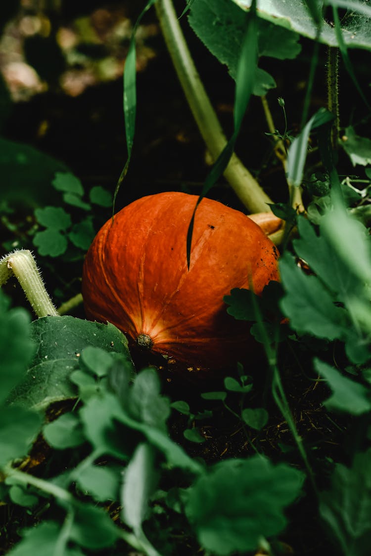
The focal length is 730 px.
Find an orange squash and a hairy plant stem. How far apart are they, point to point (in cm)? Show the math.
Orange squash: pixel (165, 281), depth ~ 66.3 cm
Hairy plant stem: pixel (334, 92), depth ~ 72.5 cm
Offset across the image ~ 25.0 cm
Depth offset = 72.5 - 66.3 = 6.2 cm
Total distance = sqrt(offset across the image**2 + depth offset**2) = sqrt(25.0**2 + 6.2**2) = 25.8 cm
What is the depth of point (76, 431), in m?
0.518
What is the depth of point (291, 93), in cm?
99.2
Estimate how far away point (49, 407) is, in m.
0.597
